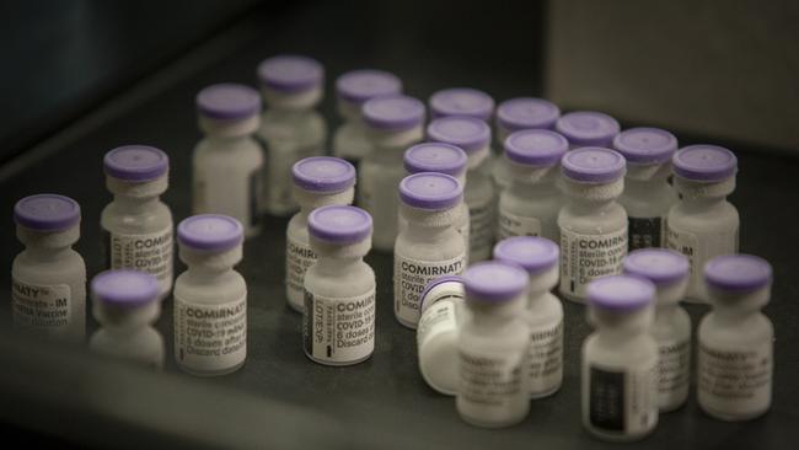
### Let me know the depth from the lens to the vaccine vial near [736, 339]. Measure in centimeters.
54.3

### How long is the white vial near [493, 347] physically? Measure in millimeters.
36

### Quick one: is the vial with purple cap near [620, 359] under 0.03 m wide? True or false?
true

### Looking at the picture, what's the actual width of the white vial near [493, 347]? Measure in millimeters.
15

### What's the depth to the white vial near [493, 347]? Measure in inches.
21.1

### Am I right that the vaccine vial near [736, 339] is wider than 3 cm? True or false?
false

